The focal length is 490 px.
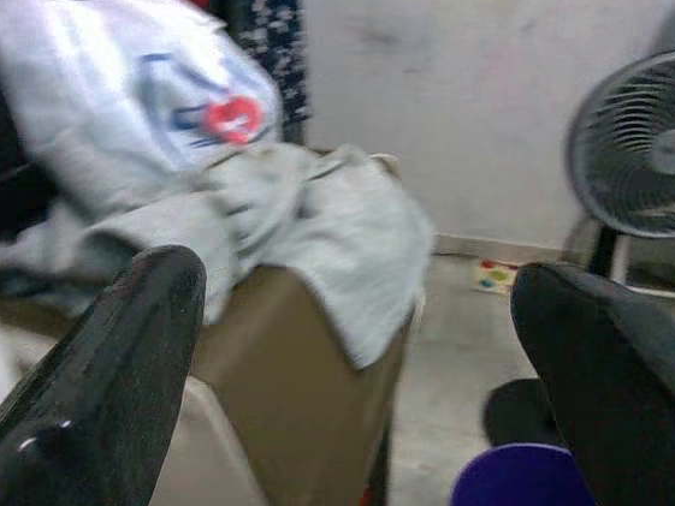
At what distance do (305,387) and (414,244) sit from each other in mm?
184

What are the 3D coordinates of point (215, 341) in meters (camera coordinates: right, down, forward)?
(-0.066, 0.048, 0.264)

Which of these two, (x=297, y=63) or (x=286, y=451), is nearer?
(x=286, y=451)

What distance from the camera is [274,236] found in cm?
32.7

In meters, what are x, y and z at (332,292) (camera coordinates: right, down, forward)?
(-0.004, 0.028, 0.344)

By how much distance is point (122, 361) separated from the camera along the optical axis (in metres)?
0.06

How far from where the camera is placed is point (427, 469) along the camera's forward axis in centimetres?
97.3

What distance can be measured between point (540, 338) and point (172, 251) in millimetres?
70

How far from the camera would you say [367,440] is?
15.63 inches

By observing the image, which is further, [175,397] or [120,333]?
[175,397]

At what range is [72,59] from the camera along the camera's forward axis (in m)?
0.33

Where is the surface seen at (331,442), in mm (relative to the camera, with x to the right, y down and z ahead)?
(-5, 130, 335)

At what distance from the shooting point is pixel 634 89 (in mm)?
655

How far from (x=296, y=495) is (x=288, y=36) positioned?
112.7 centimetres

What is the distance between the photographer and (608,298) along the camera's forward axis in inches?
3.00

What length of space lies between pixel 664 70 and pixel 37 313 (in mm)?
755

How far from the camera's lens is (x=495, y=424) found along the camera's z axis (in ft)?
3.44

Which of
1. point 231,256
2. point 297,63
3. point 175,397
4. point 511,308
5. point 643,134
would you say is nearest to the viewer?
point 175,397

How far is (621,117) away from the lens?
2.197 feet

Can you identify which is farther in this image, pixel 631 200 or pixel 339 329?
pixel 631 200

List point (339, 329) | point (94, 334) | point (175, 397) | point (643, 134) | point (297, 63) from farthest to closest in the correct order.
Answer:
point (297, 63)
point (643, 134)
point (339, 329)
point (175, 397)
point (94, 334)

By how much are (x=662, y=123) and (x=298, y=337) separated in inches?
24.53

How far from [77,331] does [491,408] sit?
114.3 cm
